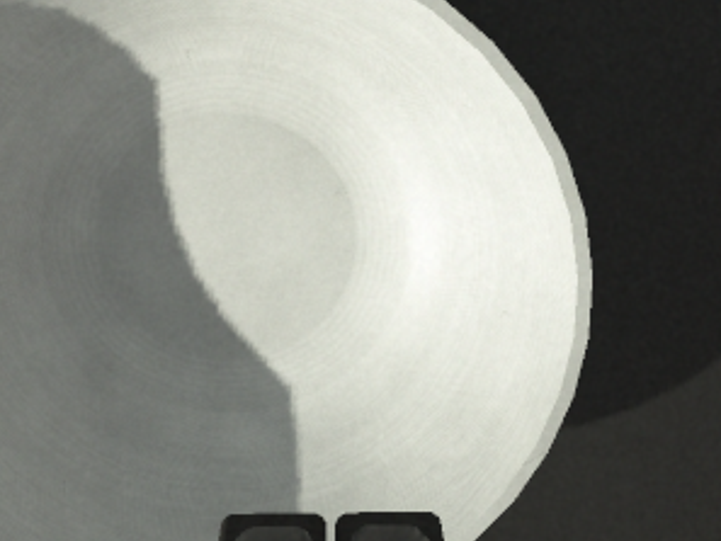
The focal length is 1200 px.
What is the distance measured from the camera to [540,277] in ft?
0.838

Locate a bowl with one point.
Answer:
(205, 258)

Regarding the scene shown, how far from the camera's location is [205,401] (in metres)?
0.293

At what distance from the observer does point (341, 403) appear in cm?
29.0

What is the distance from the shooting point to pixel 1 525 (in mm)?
261

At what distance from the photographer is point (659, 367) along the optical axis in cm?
30.2

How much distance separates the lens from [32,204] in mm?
272
